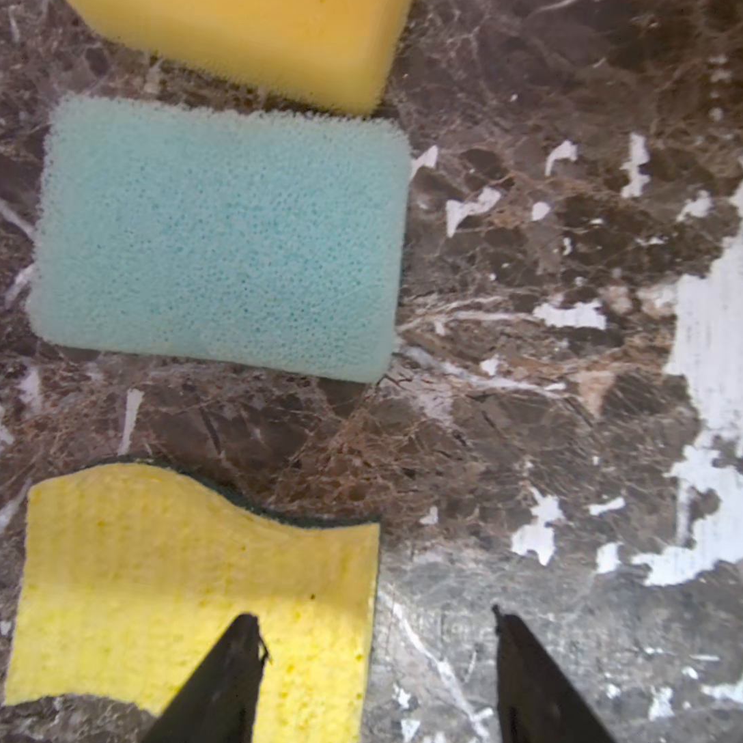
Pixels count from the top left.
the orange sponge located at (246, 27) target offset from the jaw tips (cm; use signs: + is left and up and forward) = 3.8, 11.4, 10.3
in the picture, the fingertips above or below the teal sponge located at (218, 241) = below
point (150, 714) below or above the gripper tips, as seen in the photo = below
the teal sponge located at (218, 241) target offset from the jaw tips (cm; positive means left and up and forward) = 4.7, 6.1, 7.6
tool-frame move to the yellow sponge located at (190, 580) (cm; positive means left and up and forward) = 5.6, -2.5, 3.6
